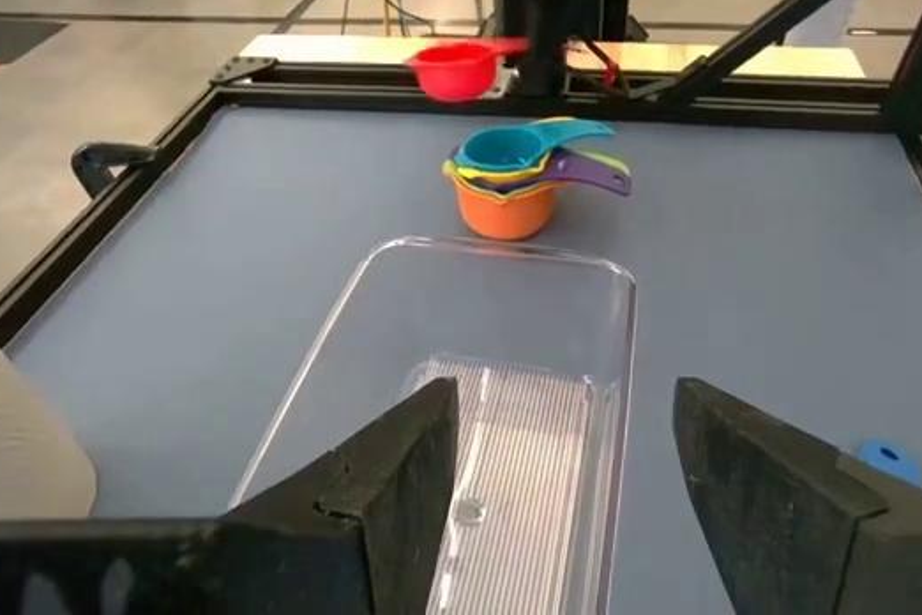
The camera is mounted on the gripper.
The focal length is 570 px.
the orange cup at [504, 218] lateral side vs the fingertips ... Left.
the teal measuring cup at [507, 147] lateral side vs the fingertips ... Left.
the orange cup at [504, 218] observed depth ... 44.5 cm.
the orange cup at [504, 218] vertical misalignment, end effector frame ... Down by 3.5 cm.
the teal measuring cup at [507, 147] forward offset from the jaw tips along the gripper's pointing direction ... 37.2 cm.
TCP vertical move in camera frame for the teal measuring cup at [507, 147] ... Up.
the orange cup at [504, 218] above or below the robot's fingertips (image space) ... Above.
